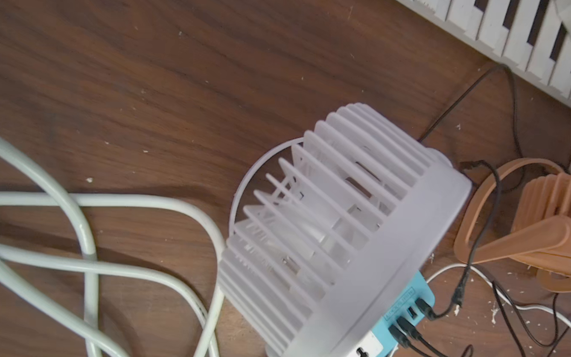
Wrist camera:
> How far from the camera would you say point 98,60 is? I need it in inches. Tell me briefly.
The range from the camera to point 98,60 is 7.8 in.
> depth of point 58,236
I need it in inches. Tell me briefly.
The depth of point 58,236 is 7.6 in.
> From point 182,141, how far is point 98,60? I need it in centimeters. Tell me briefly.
The direct distance between point 182,141 and point 98,60 works out to 6.3 cm.
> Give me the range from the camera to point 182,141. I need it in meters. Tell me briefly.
Point 182,141 lies at roughly 0.211 m from the camera.
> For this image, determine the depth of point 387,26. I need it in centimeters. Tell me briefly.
From the lens, point 387,26 is about 24.4 cm away.
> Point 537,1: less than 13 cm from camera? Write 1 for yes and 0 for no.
0
